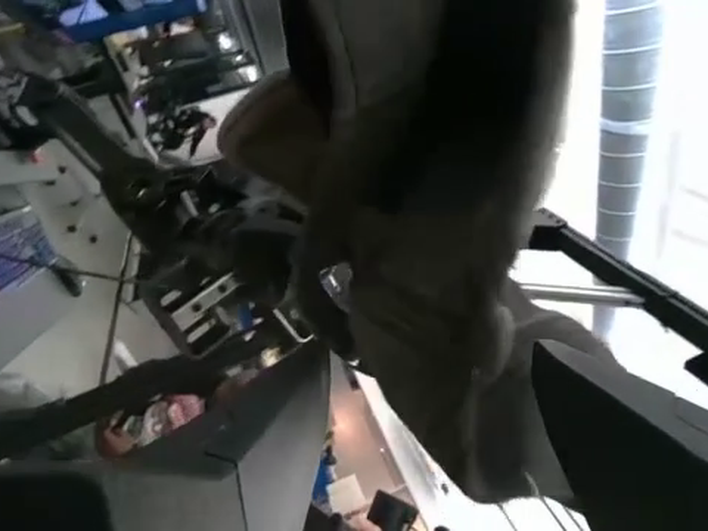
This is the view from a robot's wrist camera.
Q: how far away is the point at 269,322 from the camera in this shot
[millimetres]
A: around 360 millimetres
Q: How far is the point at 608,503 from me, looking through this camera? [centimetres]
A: around 7.4 centimetres
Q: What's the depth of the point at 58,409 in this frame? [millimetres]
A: around 640 millimetres
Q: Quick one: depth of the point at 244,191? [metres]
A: around 0.407 metres
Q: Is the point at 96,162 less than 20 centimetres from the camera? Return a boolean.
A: false
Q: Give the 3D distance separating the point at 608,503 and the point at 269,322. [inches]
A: around 12.0 inches
